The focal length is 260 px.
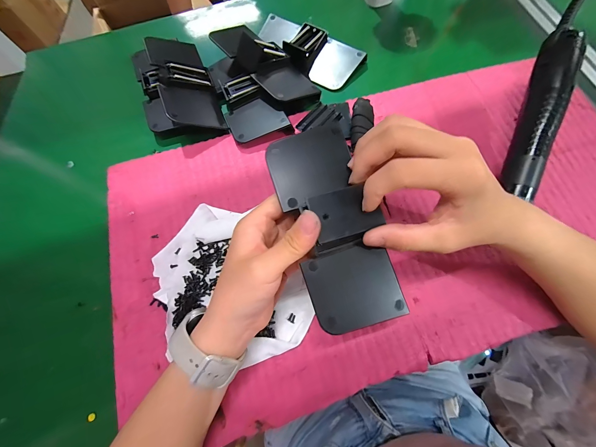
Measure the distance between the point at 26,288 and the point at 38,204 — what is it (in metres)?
0.127

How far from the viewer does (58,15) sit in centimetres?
144.2

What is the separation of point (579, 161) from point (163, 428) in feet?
1.635

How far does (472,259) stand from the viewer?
27.2cm

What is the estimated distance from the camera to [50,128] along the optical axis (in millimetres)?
430

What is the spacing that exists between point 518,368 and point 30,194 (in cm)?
108.0

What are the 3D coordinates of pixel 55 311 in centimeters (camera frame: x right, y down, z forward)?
(-36.7, 13.3, 39.2)

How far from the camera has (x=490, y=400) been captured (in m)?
0.651

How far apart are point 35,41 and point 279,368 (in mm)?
2021

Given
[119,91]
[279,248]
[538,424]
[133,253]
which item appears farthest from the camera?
[538,424]

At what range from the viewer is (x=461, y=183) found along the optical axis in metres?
0.159

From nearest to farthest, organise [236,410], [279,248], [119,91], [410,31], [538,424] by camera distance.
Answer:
[279,248] → [236,410] → [410,31] → [119,91] → [538,424]

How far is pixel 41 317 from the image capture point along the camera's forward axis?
366 mm

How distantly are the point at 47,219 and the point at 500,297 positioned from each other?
2.046 ft

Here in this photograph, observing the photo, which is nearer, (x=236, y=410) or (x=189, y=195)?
(x=236, y=410)

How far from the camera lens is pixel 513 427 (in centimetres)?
59.6

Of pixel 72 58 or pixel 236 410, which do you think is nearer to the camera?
pixel 236 410

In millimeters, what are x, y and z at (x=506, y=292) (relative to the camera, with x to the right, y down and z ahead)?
(210, 70, 261)

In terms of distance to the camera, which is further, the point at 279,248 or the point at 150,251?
the point at 150,251

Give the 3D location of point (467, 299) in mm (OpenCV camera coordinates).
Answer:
(171, 76, 261)

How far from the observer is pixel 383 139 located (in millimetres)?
175

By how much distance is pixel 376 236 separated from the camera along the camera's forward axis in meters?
0.184

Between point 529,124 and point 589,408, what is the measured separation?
0.810 metres
